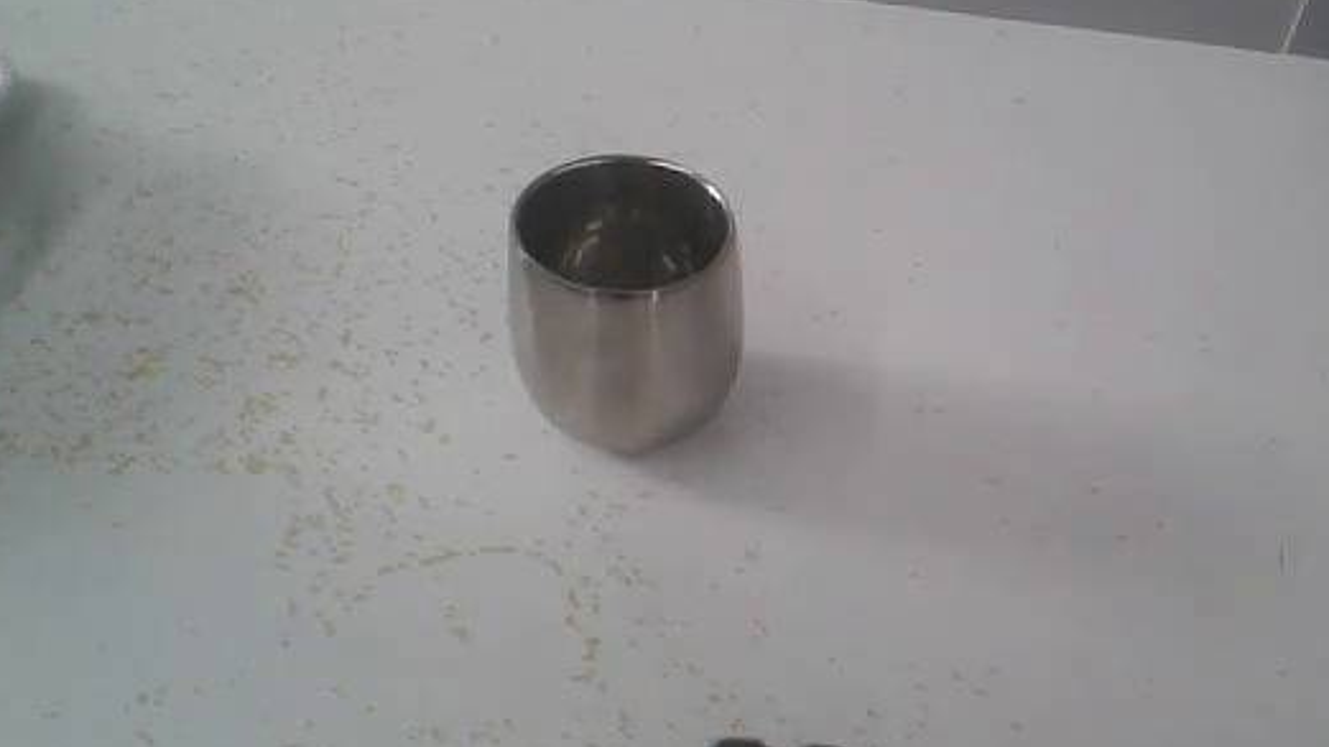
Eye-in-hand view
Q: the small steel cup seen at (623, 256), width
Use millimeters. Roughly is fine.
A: 70
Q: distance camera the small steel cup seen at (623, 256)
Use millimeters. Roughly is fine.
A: 418
